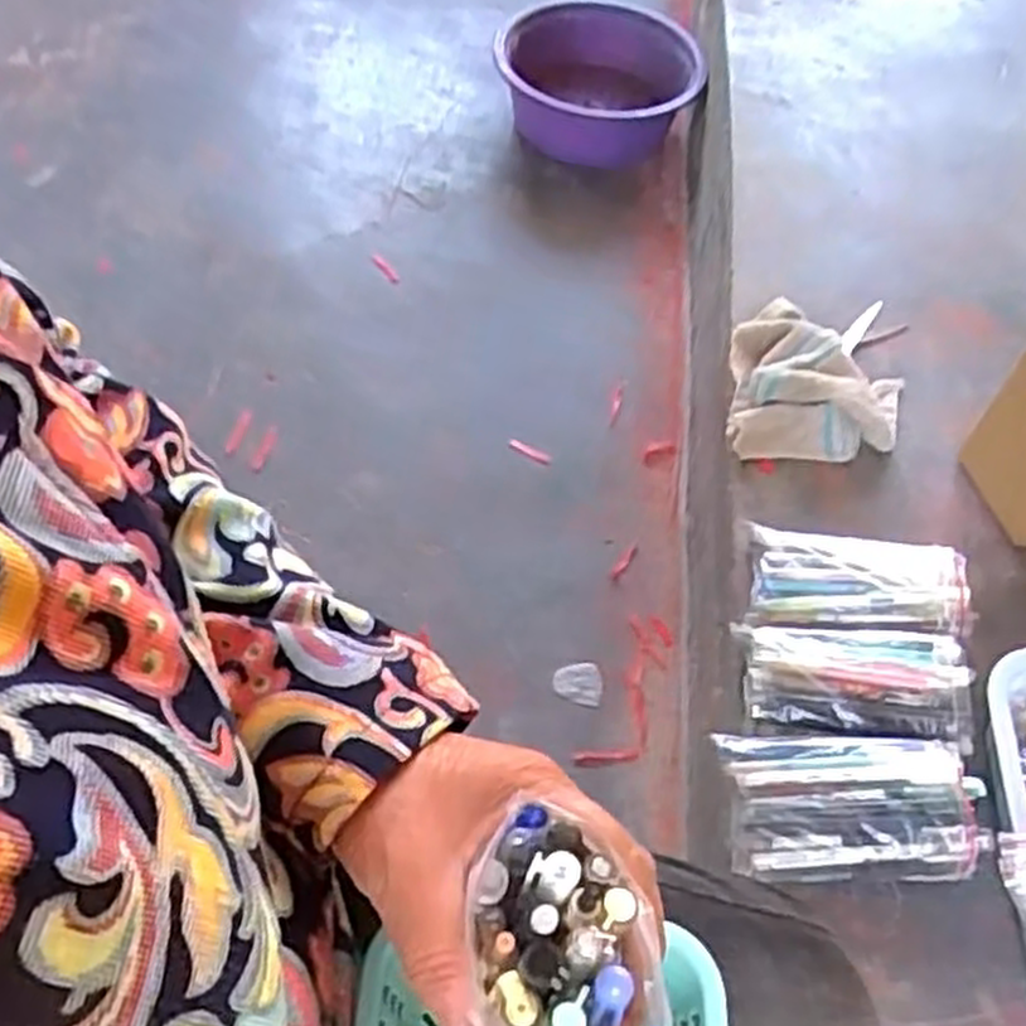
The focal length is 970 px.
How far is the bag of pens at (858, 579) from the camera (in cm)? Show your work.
Edges: (751, 574), (970, 588)
Actual size ~ 17.0 cm
Apparent size = sqrt((970 - 751)**2 + (588 - 574)**2) = 219 px
Depth = focal length * actual size / apparent size = 970 * 17.0 / 219 = 75.3 cm
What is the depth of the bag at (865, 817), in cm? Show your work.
Edges: (732, 790), (986, 790)
Actual size ~ 17.0 cm
Apparent size = 986 - 732 = 254 px
Depth = focal length * actual size / apparent size = 970 * 17.0 / 254 = 64.9 cm
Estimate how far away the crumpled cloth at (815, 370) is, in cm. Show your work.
Edges: (733, 379), (902, 380)
Actual size ~ 15.5 cm
Apparent size = sqrt((902 - 733)**2 + (380 - 379)**2) = 169 px
Depth = focal length * actual size / apparent size = 970 * 15.5 / 169 = 89.0 cm
